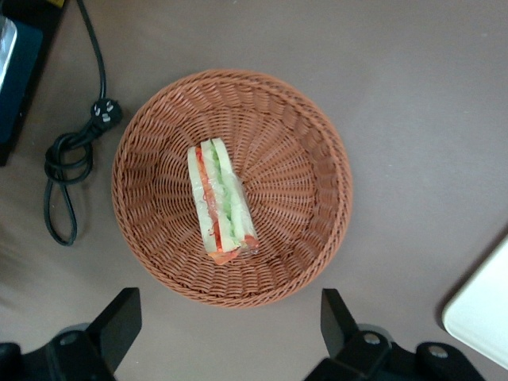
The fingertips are 10.5 in off the table.
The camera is 16.3 in above the table.
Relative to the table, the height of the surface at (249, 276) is 1.0 in.
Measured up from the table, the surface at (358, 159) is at 0.0 in.
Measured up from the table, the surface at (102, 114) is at 1.1 in.
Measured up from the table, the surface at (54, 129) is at 0.0 in.
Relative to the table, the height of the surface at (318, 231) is 1.2 in.
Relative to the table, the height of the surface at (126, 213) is 2.0 in.
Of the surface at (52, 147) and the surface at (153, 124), the surface at (52, 147) is lower.
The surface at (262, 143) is 0.7 in above the table.
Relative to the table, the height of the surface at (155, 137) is 1.0 in.
